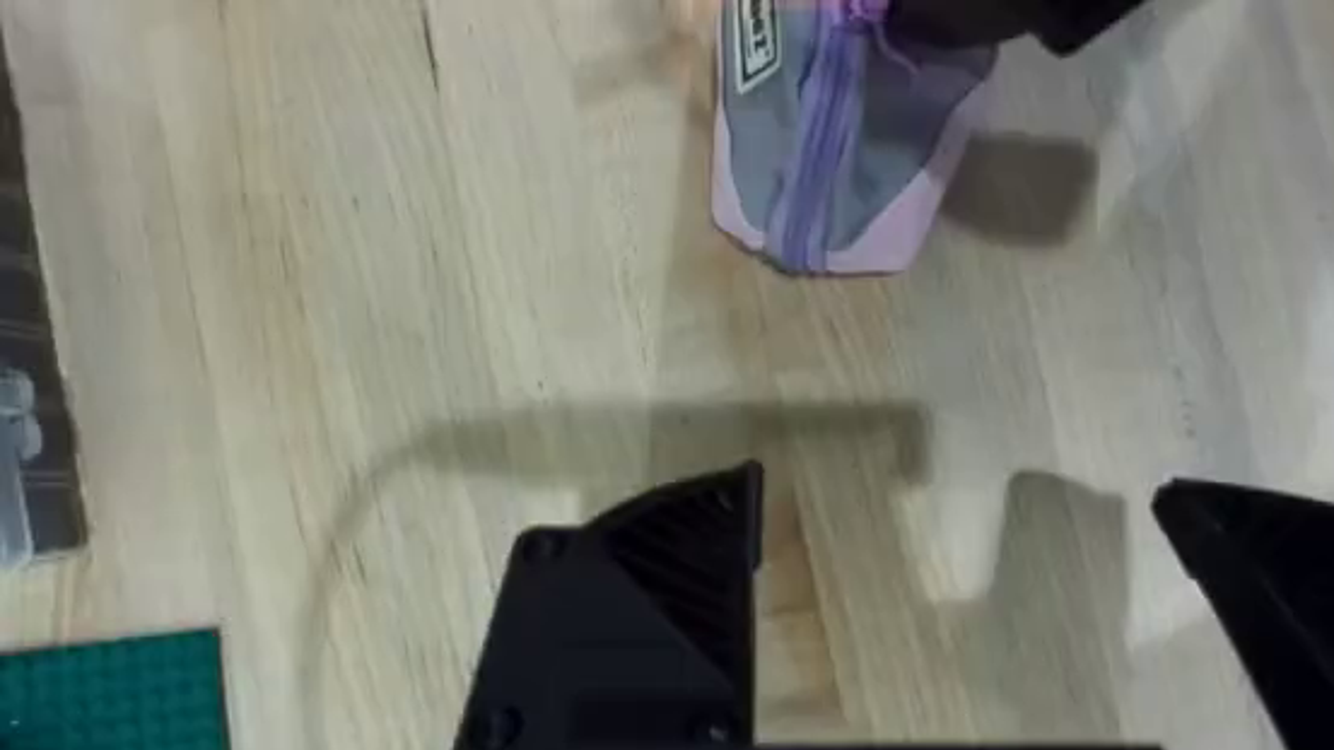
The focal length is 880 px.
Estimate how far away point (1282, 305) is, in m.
0.309
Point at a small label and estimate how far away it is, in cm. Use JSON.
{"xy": [758, 34], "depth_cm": 25.4}
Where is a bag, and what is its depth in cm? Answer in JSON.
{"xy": [850, 107], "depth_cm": 23.2}
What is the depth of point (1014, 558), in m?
0.299
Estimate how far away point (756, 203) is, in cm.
27.0
